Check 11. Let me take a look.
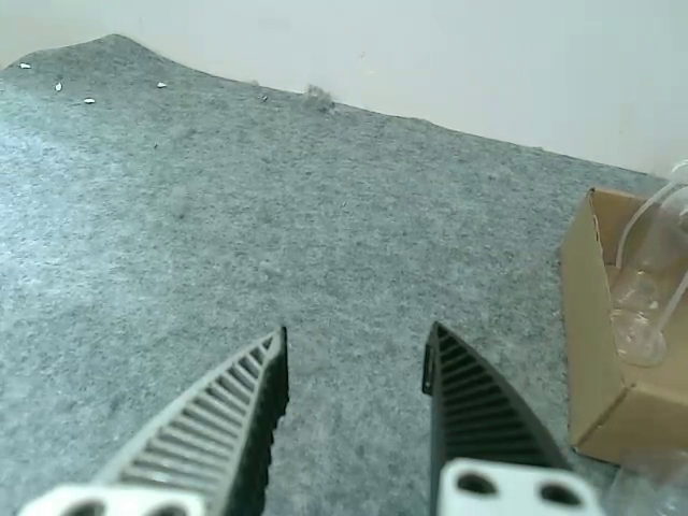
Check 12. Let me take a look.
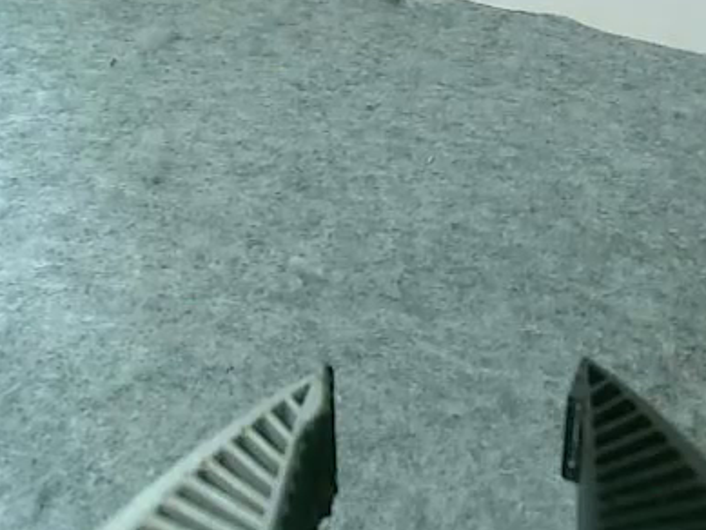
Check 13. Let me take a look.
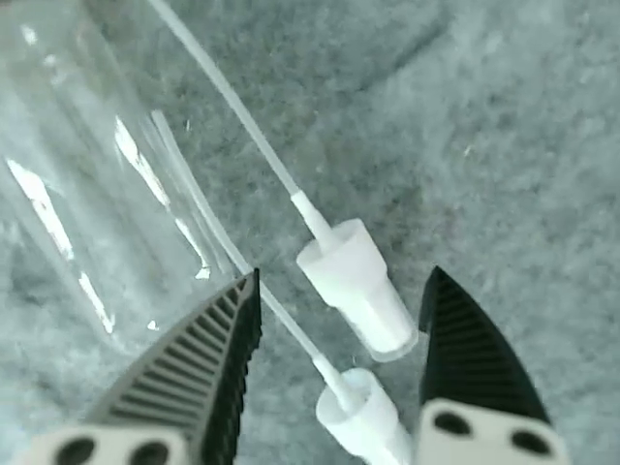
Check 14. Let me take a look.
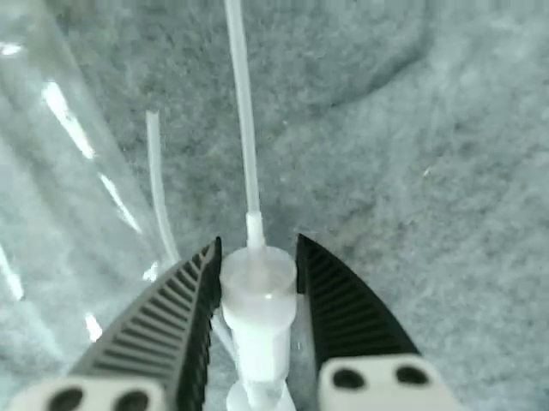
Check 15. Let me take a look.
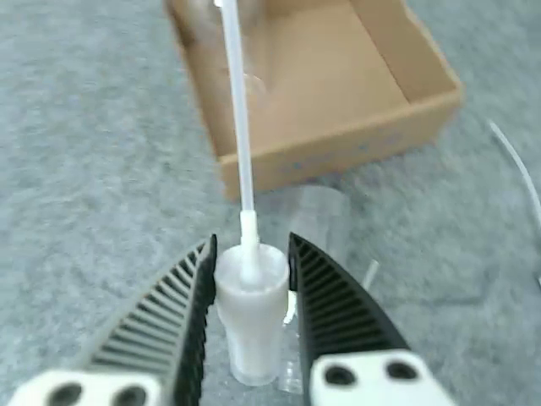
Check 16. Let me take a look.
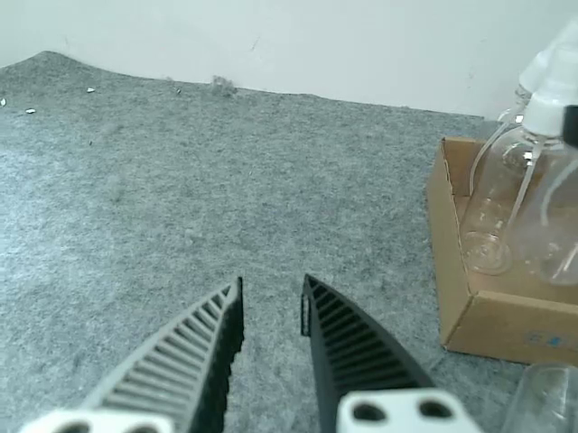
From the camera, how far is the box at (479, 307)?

20.6 centimetres

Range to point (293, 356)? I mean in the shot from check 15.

22.2 centimetres

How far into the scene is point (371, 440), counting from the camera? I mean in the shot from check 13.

15.2 centimetres

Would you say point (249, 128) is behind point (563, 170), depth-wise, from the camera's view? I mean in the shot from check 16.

yes

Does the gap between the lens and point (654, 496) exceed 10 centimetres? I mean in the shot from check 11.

yes

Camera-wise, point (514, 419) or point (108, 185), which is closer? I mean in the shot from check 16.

point (514, 419)

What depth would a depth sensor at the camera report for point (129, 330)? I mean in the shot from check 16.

24.9 centimetres

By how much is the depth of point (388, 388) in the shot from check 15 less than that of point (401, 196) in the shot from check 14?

6.2 centimetres

